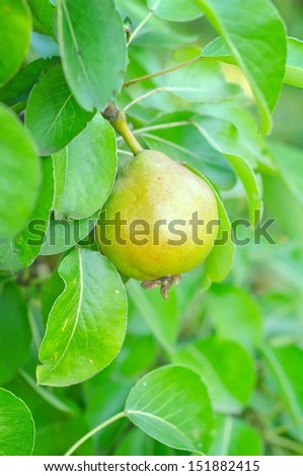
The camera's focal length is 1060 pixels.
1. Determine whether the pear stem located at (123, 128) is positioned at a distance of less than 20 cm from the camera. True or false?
False
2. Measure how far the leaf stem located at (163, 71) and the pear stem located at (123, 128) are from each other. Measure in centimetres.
3.4 cm
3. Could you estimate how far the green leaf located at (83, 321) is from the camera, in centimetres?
49.5 cm
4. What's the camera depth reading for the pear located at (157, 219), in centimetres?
48.3 cm
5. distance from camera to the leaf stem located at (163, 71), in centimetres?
51.9 cm
